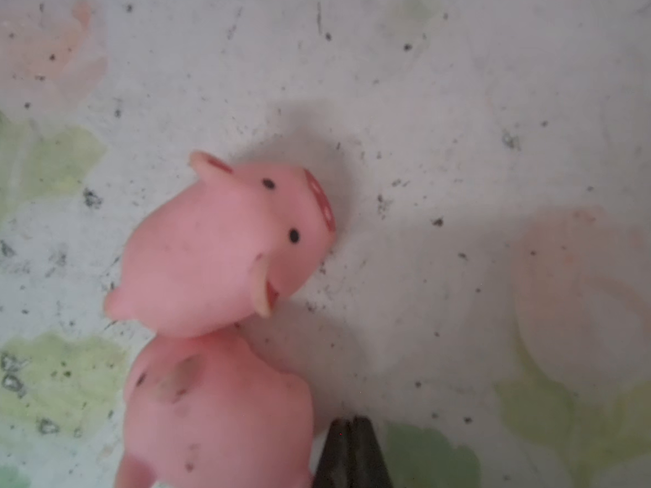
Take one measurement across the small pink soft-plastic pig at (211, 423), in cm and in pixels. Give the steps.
True span ~ 4.1 cm
Edges: (124, 420), (312, 427)
Span in the image = sqrt((312 - 124)**2 + (427 - 420)**2) = 188 px
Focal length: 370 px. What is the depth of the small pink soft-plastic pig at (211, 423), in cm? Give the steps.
Depth = focal length * true span / span in the image = 370 * 4.1 / 188 = 8.1 cm
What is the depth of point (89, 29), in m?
0.10
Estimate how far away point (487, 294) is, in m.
0.09
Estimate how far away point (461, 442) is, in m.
0.10
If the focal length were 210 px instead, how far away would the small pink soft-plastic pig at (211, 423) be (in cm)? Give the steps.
Depth = focal length * true span / span in the image = 210 * 4.1 / 188 = 4.6 cm
